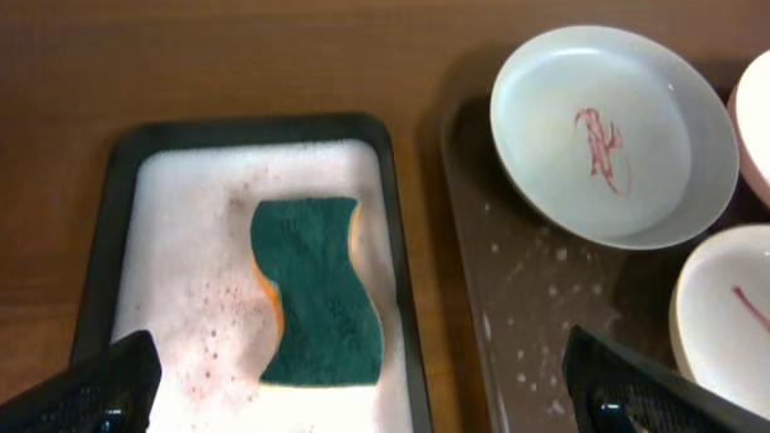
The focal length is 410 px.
- Say whether the white plate near (615, 140) is less than 14 cm from the pincer tips. True or false?
- False
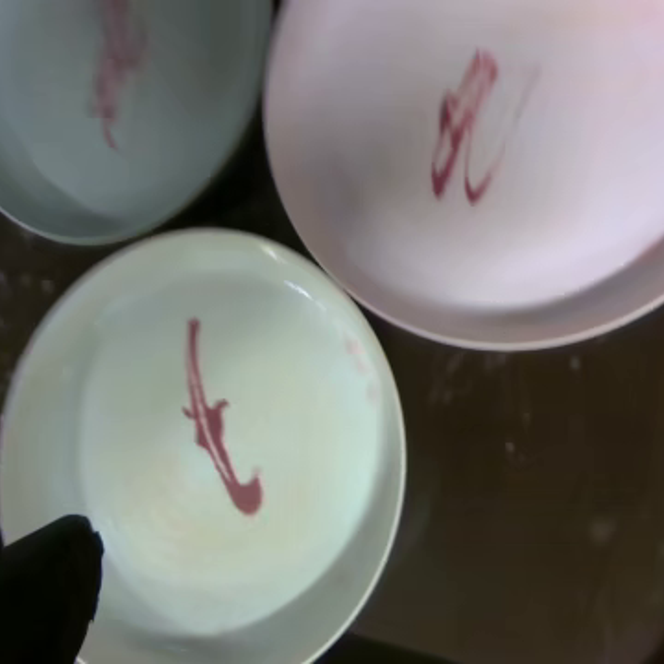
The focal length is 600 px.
- Say whether the white plate near (205, 423) is less than 10 cm from the pincer tips. True or false?
- False
